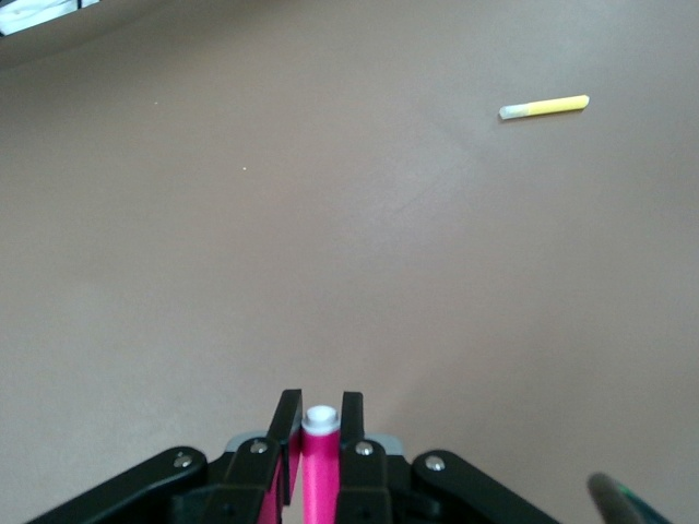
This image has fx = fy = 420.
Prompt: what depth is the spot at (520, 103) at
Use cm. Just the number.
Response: 55.6

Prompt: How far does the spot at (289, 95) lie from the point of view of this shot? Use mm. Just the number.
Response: 507

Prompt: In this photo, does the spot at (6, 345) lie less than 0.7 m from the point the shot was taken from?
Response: yes

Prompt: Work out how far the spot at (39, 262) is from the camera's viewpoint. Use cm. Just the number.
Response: 38.2

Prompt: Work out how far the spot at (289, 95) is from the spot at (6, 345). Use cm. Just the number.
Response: 38.0

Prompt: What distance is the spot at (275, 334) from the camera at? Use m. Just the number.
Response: 0.386

